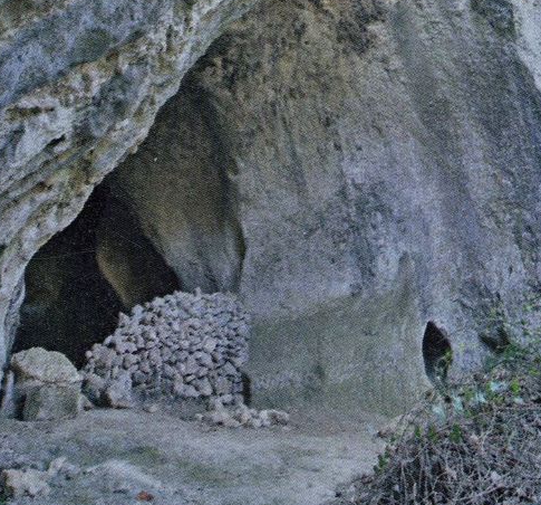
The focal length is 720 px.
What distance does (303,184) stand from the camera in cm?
619

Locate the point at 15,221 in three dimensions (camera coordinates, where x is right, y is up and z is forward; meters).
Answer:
(-1.46, 0.18, 4.20)

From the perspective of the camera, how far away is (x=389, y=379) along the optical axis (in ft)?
18.2

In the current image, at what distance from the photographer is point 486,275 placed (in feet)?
20.0

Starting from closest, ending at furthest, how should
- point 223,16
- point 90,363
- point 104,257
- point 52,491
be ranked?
point 52,491, point 223,16, point 90,363, point 104,257

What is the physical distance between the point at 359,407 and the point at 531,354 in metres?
1.65

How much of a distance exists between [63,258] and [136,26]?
4.58 meters

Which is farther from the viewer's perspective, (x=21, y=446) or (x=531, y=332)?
(x=531, y=332)

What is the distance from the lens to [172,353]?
5686 mm

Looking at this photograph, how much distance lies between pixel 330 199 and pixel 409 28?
5.45ft

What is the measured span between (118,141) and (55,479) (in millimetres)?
2017

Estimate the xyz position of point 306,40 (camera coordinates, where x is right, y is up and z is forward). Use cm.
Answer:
(31, 183, 610)

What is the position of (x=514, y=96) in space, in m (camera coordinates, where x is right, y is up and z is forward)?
(2.10, 1.34, 5.98)

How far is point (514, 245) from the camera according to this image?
19.9 ft

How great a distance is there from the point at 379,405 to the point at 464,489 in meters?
2.64

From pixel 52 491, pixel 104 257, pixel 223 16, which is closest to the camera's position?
pixel 52 491

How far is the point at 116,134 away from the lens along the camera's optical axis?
4428 mm

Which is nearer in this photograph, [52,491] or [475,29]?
[52,491]

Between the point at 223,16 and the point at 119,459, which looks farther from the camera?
the point at 223,16

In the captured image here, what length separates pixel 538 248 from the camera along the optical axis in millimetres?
6020

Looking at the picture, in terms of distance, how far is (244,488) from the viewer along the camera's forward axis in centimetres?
354

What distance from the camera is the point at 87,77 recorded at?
151 inches

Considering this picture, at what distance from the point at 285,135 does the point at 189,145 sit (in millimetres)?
899
